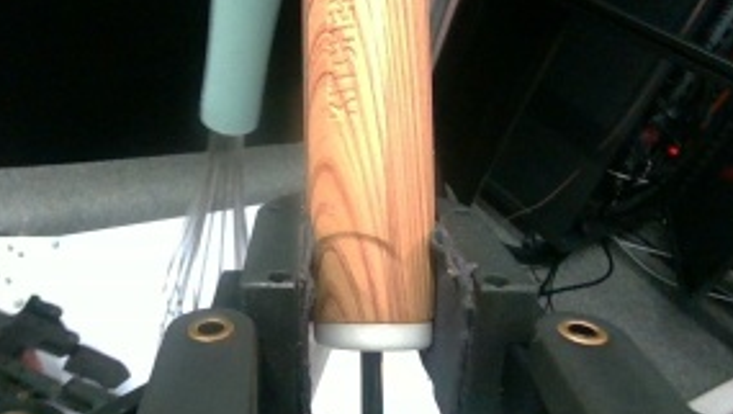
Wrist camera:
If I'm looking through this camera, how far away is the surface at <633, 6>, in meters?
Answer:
1.309 meters
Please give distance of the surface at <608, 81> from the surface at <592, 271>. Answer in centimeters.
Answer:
66.0 centimeters
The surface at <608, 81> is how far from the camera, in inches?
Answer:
58.1 inches
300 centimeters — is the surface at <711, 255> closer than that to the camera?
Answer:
yes
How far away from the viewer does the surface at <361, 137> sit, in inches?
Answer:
3.8 inches
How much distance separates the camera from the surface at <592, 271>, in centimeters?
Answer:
186.2 centimeters
